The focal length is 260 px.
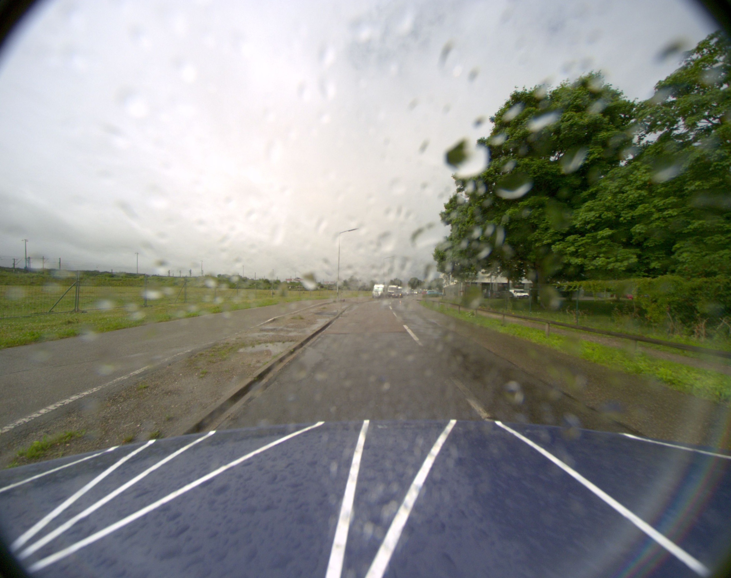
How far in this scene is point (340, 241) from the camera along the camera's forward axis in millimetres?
30792

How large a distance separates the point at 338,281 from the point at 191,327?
2090cm

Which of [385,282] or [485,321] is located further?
[385,282]

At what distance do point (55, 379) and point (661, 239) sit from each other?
17922 mm

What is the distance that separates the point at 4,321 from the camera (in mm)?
9260

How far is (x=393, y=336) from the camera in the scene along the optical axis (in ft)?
28.6

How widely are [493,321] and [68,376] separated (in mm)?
13265

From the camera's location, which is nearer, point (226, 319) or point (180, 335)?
point (180, 335)

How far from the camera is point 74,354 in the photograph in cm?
562

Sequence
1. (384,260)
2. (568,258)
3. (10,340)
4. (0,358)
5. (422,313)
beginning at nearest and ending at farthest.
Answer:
1. (0,358)
2. (10,340)
3. (568,258)
4. (422,313)
5. (384,260)

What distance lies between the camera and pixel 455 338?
8.29 metres

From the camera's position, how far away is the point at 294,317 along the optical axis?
46.5ft

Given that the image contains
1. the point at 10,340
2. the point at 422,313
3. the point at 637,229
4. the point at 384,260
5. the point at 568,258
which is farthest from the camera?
the point at 384,260

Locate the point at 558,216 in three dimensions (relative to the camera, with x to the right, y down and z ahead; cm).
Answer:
(1012, -396, 1356)

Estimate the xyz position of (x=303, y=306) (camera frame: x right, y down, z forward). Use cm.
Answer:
(-526, 117, 2119)

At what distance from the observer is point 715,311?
756cm

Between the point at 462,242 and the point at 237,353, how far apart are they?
61.3ft

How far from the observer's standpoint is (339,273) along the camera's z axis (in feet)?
98.8

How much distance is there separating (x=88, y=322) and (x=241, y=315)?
5.49 m

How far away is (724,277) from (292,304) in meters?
22.9

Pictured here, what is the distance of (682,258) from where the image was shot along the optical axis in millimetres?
8441

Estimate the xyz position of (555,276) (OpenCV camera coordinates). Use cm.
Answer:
(1833, -152, 2496)

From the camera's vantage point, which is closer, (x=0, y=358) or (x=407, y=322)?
(x=0, y=358)
